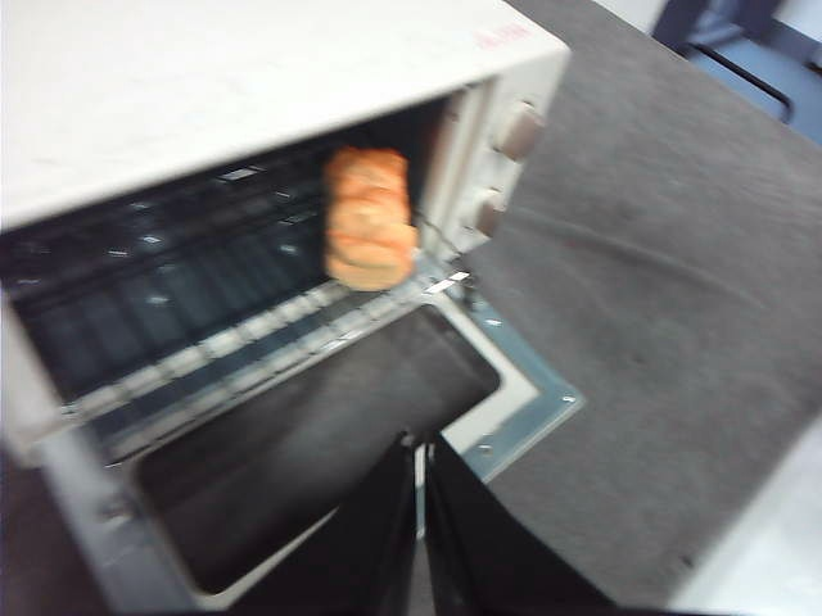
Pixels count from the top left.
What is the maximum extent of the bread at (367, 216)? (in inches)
around 3.9 inches

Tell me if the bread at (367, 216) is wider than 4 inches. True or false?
False

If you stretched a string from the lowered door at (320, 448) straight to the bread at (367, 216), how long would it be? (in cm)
15.7 centimetres or so.

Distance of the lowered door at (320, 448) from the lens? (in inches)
It's 15.3 inches away.

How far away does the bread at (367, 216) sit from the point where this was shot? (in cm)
It's roughly 36.1 centimetres from the lens.

